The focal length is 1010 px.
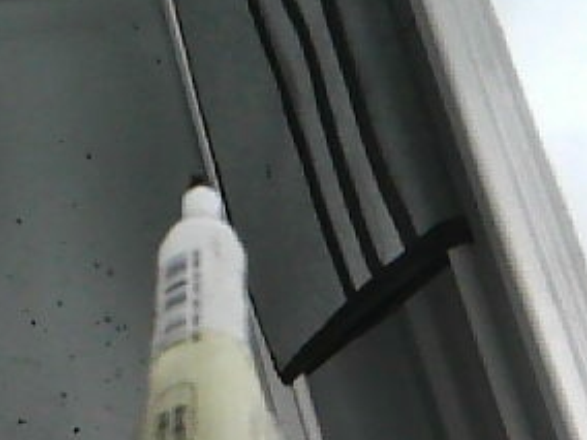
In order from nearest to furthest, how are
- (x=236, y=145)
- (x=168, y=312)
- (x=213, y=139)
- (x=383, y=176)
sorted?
(x=168, y=312), (x=383, y=176), (x=236, y=145), (x=213, y=139)

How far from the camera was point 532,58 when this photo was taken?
0.316m

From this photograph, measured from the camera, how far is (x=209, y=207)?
0.178 metres

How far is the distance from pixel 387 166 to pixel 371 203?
2.6cm

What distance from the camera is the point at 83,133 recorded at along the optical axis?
118.5 cm

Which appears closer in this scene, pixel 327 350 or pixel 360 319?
pixel 360 319

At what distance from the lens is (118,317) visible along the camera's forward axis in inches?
43.74

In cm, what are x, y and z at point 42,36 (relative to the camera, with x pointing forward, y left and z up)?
(121.7, 30.2, 22.1)

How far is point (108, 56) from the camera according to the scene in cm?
122.6

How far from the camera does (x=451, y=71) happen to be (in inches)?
12.87

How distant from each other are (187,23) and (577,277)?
1.601ft

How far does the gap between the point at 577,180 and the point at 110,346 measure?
85.4 cm

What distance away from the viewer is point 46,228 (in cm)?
113.2

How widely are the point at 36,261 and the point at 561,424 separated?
2.926ft

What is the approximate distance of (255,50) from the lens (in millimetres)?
597

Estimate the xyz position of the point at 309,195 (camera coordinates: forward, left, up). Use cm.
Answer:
(55.3, -0.8, 1.3)

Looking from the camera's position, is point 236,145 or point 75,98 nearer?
point 236,145

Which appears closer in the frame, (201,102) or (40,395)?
(201,102)

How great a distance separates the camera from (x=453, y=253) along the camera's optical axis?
0.435m

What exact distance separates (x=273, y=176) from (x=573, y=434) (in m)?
0.335

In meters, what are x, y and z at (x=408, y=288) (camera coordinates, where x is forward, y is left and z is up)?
(0.476, -0.053, -0.032)

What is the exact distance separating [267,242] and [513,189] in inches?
13.31

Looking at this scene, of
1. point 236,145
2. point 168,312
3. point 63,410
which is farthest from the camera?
point 63,410
